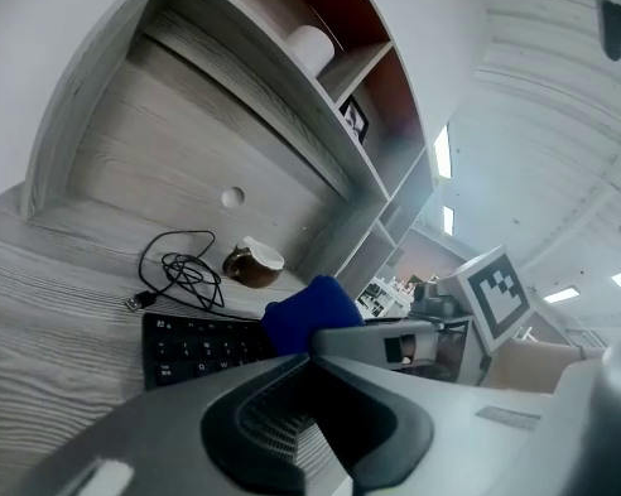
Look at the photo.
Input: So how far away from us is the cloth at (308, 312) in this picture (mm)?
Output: around 175 mm
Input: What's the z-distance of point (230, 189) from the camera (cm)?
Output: around 38.7 cm
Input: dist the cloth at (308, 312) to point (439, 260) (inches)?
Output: around 225.6 in
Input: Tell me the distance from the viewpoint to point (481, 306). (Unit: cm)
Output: around 10.7 cm
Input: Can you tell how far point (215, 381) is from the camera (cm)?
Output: around 6.6 cm
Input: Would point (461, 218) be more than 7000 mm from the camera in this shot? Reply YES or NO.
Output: NO
